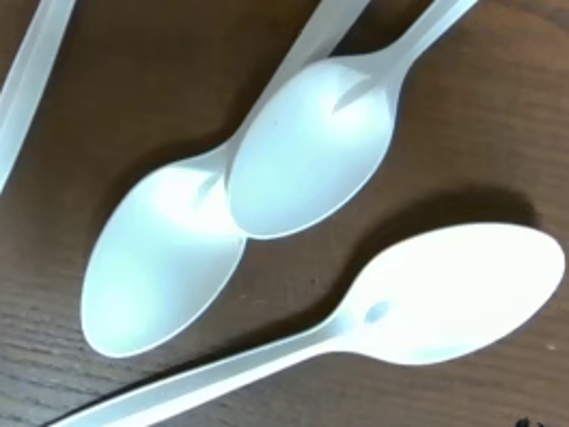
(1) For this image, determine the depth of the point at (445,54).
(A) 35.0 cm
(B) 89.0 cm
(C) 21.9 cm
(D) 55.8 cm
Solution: (C)
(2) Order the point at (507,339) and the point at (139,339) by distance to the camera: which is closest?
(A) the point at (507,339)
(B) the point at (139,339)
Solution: (B)
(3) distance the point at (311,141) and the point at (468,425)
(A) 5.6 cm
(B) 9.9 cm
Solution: (B)
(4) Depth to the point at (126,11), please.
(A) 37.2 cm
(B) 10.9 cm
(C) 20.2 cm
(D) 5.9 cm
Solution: (C)
